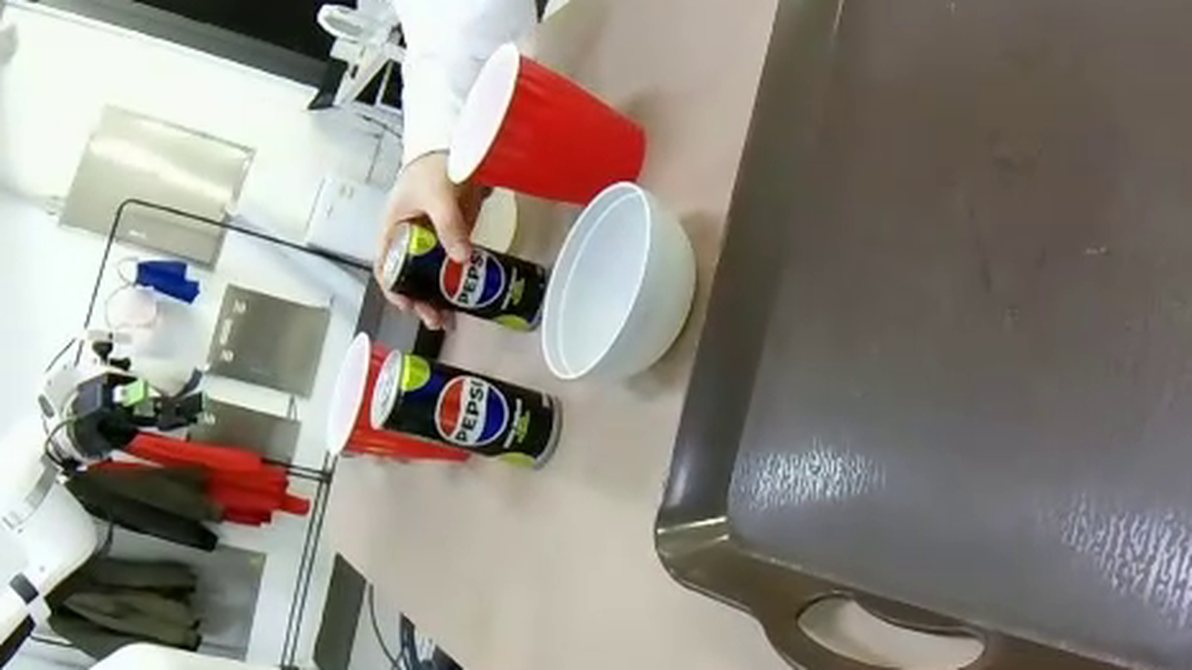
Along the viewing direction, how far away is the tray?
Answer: Approximately 31.0 cm.
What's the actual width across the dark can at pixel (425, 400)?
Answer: Close to 4.7 cm.
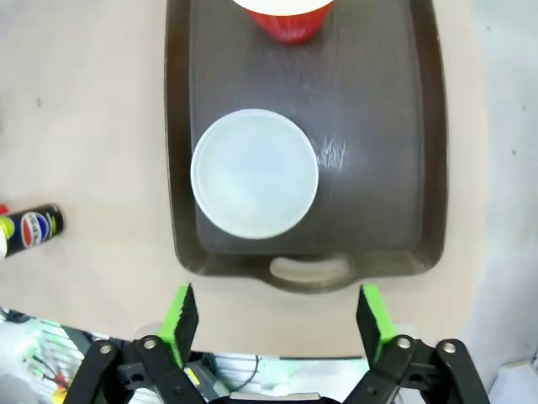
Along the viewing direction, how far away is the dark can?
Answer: Approximately 28.2 cm.
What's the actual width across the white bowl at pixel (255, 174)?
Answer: Close to 11.3 cm.
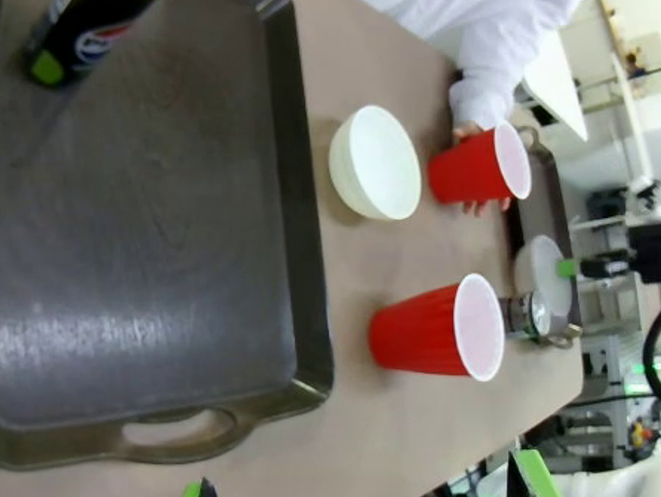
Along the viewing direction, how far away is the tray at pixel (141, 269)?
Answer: Approximately 33.8 cm.
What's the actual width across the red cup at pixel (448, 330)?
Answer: Close to 7.7 cm.
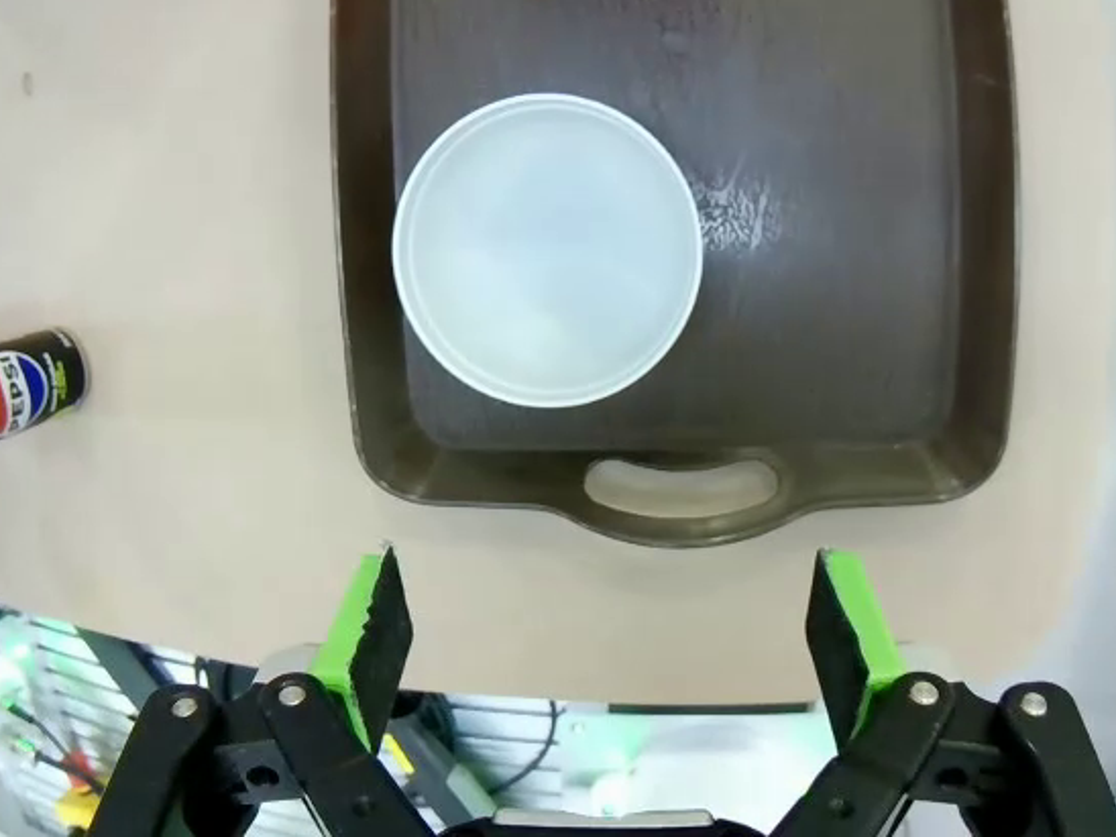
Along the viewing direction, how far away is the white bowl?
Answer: Approximately 30.3 cm.
